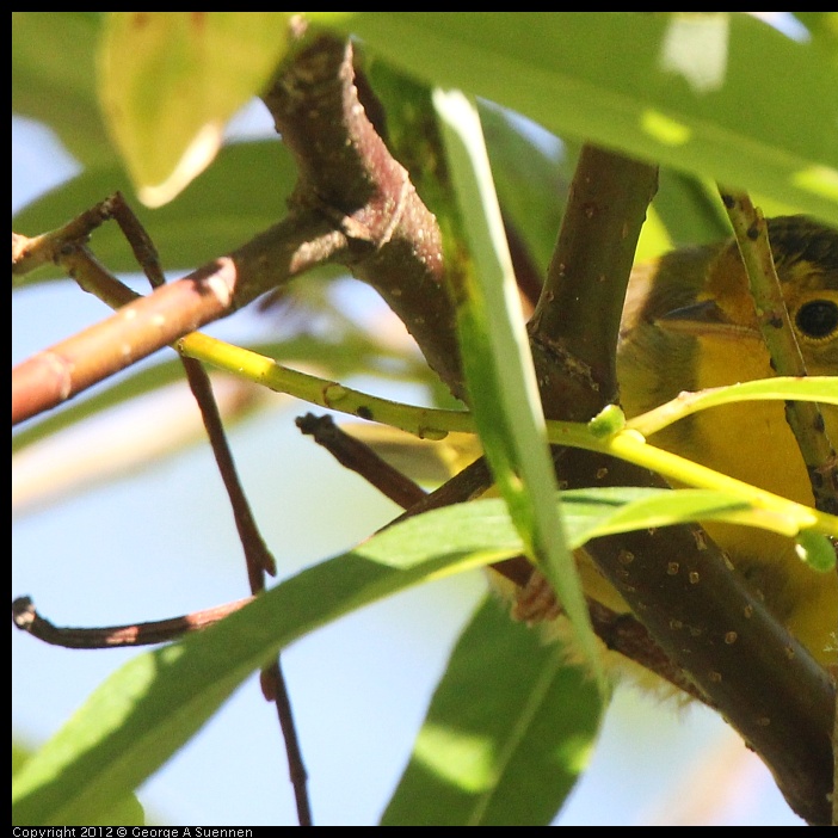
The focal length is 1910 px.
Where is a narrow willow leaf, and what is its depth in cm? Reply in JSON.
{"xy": [827, 168], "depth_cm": 15.4}
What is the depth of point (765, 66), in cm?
15.4
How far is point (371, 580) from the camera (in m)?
0.167
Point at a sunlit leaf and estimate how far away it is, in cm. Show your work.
Position in the image: (179, 86)
Edge pixels: (124, 161), (239, 11)
Size in pixels = √((239 − 124)² + (161 − 11)²) = 189 px
Physical size ≈ 1.4 cm
Depth = focal length × physical size ÷ size in pixels = 1910 × 1.4 ÷ 189 = 14.1 cm
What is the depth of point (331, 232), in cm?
20.0
